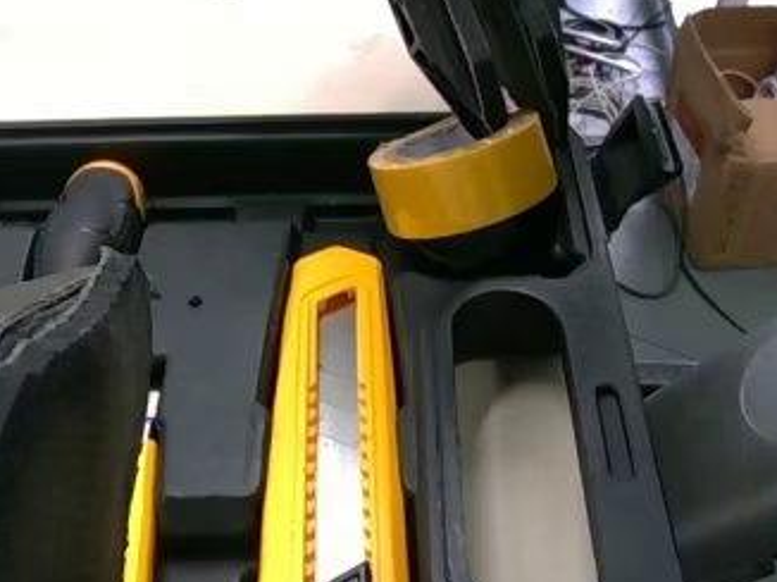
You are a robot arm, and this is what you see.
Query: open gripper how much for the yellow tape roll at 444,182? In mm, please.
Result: 45 mm
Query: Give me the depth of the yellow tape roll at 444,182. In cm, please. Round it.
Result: 23 cm
